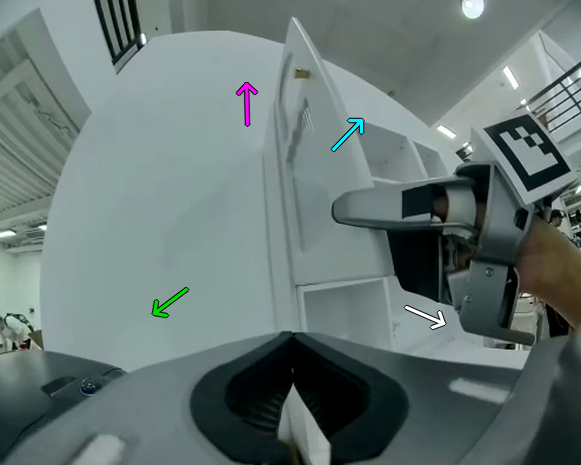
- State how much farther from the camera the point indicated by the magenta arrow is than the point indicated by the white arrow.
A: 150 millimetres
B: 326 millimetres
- A
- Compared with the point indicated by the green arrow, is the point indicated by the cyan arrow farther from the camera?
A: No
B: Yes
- B
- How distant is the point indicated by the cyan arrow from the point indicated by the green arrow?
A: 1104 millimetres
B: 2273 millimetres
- A
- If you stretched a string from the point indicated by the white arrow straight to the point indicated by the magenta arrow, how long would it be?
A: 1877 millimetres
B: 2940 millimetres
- A
